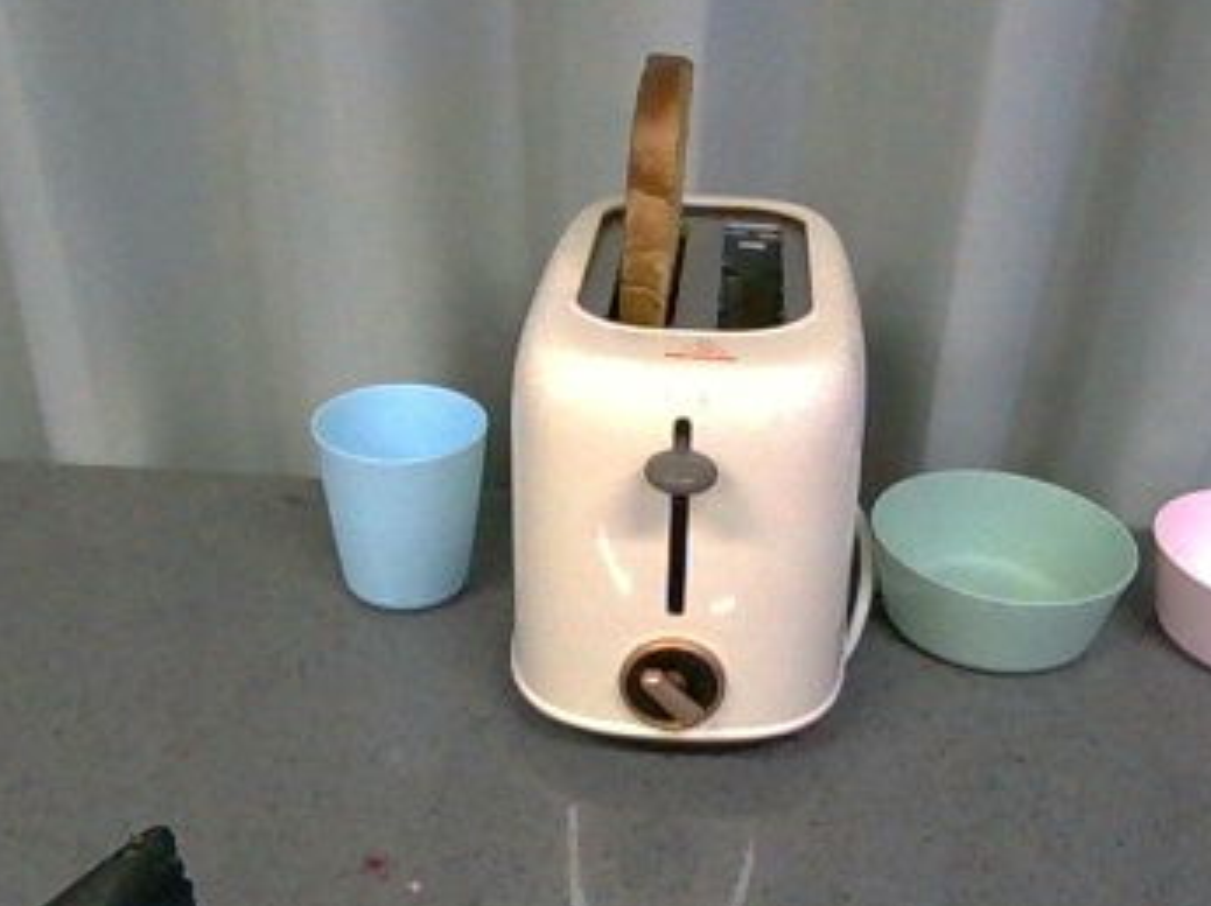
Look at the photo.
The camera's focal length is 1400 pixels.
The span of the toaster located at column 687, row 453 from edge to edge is 0.124 m.
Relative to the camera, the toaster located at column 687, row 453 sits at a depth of 0.468 m.
